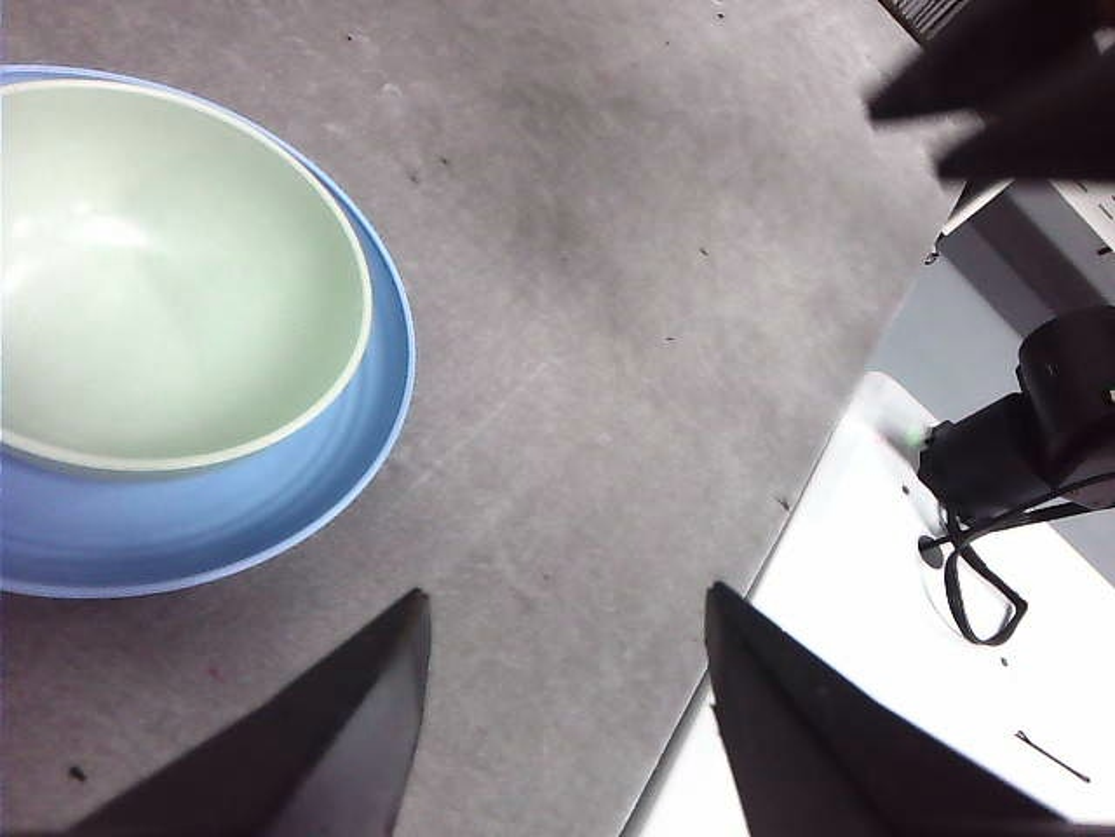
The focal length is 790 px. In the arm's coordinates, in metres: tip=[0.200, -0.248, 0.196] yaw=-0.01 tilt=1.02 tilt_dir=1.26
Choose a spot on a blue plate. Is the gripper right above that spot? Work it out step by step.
Blue plate: at (79, 536)
Where the gripper would land: (337, 791)
Gap right in the picture ≈ -0.090 m
Gap up in the picture ≈ 0.058 m
Picture right, in the arm's axes = (cos(yaw), sin(yaw)) = (cos(-0.01), sin(-0.01)) = (1.000, -0.010)
Picture up, in the arm's axes = (-sin(yaw), cos(yaw)) = (0.010, 1.000)
Move = gap right * picture right + gap up * picture up = -0.090 * (1.000, -0.010) + 0.058 * (0.010, 1.000) = (-0.089, 0.059) m
Goal = tip + move = (0.200, -0.248) + (-0.089, 0.059) = (0.111, -0.189) m
Distance to move = sqrt((-0.089)^2 + 0.059^2) = 0.107 m
Lined up (within 0.02 m)? 0.107 >= 0.02, so no
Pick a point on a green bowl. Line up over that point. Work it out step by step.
Green bowl: at (187, 288)
Where the gripper would land: (337, 791)
Gap right in the picture ≈ -0.086 m
Gap up in the picture ≈ 0.160 m
Picture right, in the arm's axes = (cos(yaw), sin(yaw)) = (cos(-0.01), sin(-0.01)) = (1.000, -0.010)
Picture up, in the arm's axes = (-sin(yaw), cos(yaw)) = (0.010, 1.000)
Move = gap right * picture right + gap up * picture up = -0.086 * (1.000, -0.010) + 0.160 * (0.010, 1.000) = (-0.084, 0.161) m
Goal = tip + move = (0.200, -0.248) + (-0.084, 0.161) = (0.116, -0.087) m
Distance to move = sqrt((-0.084)^2 + 0.161^2) = 0.182 m
Lined up before moving (within 0.02 m)? 0.182 >= 0.02, so no
